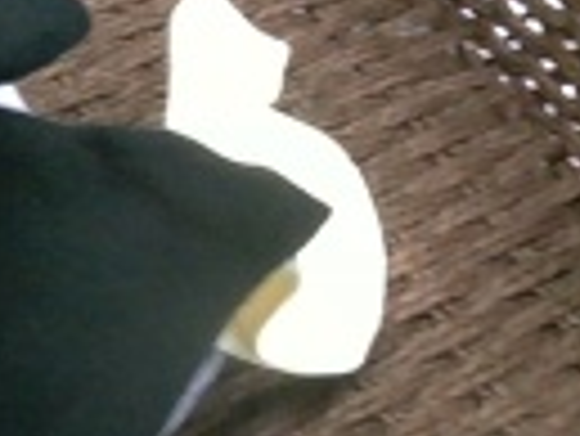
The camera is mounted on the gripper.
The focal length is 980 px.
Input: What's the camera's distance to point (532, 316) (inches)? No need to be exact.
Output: 11 inches
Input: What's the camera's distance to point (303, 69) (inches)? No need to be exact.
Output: 11 inches
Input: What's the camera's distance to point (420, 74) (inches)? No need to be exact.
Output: 12 inches
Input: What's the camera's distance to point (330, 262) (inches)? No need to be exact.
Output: 9 inches
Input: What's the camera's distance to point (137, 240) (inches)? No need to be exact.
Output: 7 inches
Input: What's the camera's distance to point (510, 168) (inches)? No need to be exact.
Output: 11 inches
